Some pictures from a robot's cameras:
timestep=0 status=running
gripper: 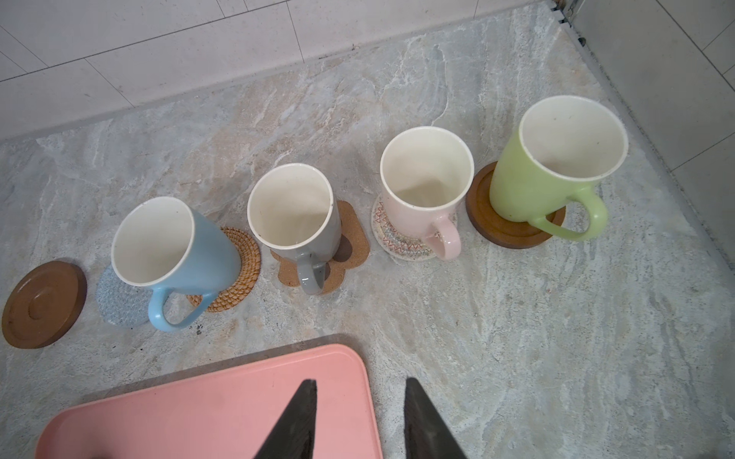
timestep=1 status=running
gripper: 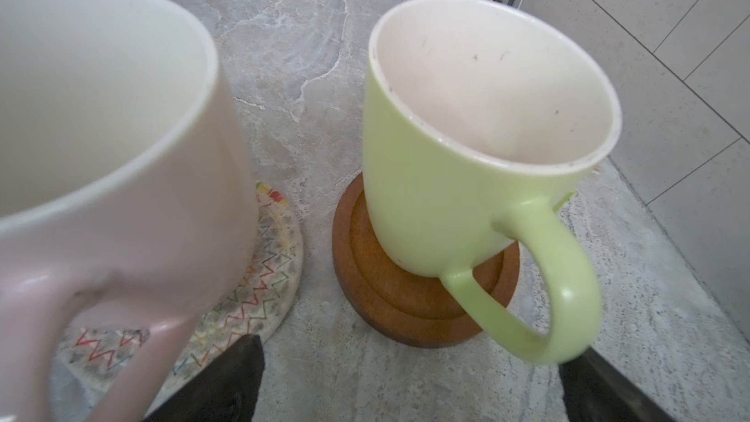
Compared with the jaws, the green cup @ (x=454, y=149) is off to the right.
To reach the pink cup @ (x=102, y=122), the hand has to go left.
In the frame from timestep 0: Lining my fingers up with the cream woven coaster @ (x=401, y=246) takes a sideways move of 5.3 cm right.
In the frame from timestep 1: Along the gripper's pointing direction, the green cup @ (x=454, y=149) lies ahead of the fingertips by 0.7 cm.
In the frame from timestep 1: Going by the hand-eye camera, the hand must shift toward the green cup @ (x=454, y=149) up.
